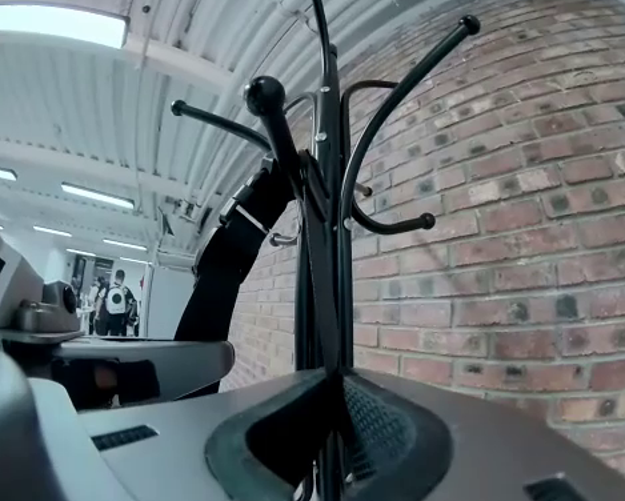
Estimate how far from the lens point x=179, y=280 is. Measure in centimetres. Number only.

146.6

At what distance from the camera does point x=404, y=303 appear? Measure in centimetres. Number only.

40.7

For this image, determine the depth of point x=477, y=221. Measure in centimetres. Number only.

31.9

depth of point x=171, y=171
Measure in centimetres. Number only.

250.8

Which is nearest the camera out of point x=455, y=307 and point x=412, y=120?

point x=455, y=307

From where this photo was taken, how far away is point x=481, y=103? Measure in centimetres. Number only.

33.5

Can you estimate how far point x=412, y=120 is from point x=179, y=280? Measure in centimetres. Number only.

177.4

